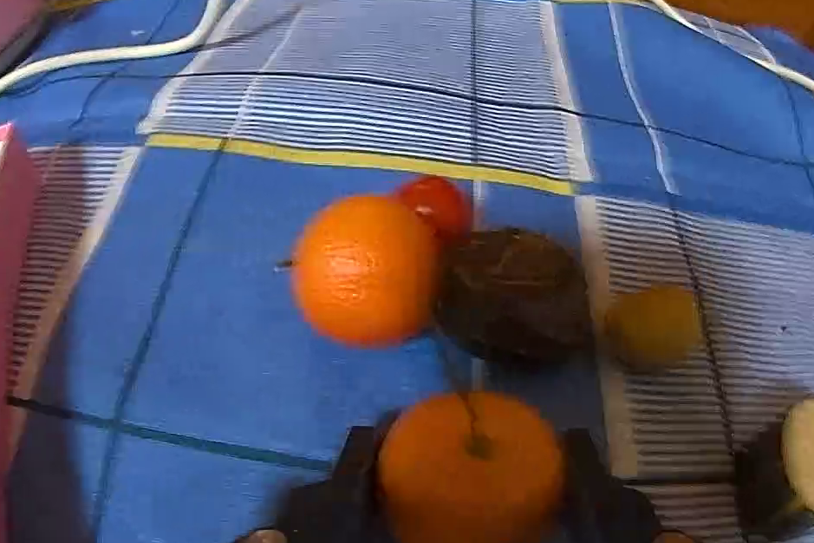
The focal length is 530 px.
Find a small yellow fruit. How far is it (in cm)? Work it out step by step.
Position in the image: (654, 327)
Edges: (644, 288), (659, 371)
Apparent span = √((659 − 644)² + (371 − 288)²) = 84 px
True span ≈ 2.4 cm
Depth = focal length × true span / apparent span = 530 × 2.4 / 84 = 15.1 cm
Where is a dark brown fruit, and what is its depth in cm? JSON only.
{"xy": [515, 296], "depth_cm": 13.5}
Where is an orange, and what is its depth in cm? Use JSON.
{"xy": [472, 483], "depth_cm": 9.5}
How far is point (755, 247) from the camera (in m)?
0.190
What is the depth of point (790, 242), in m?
0.195
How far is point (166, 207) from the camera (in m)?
0.159
